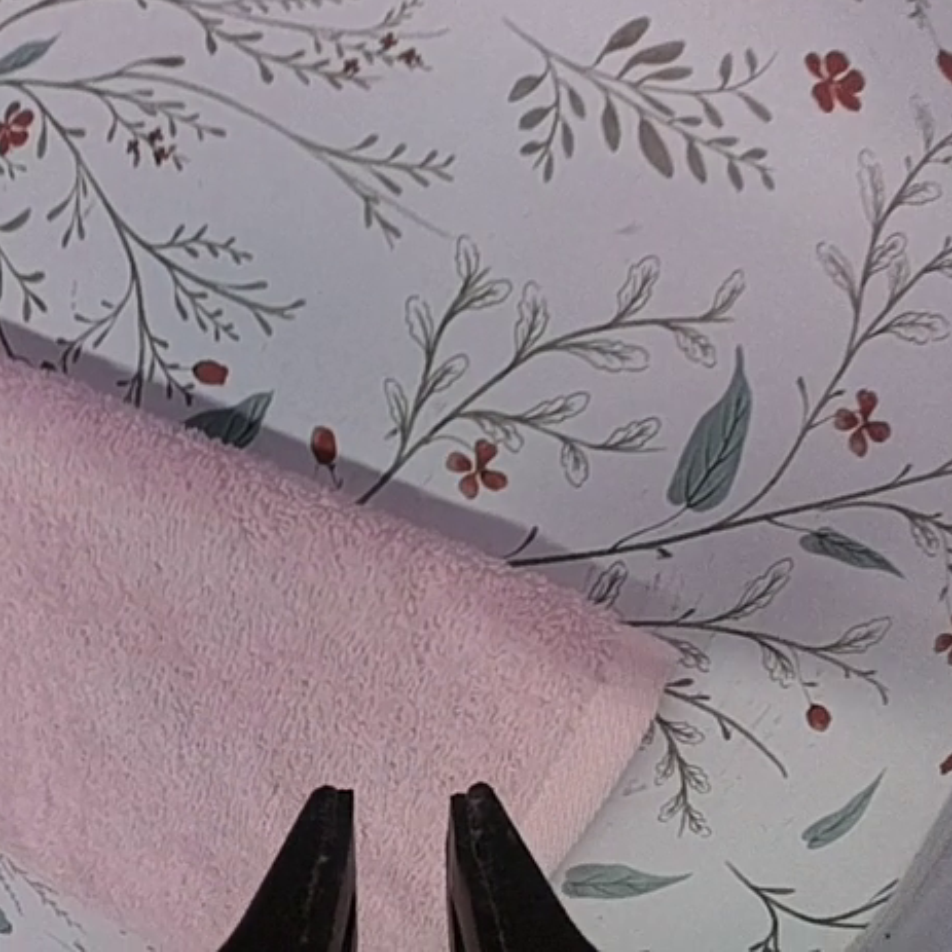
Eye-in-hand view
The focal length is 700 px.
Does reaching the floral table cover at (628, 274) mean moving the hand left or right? Right
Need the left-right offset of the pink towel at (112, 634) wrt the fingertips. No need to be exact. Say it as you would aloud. Left by seven centimetres
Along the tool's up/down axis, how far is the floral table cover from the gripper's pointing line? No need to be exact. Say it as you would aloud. Up by six centimetres
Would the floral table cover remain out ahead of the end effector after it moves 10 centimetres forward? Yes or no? No
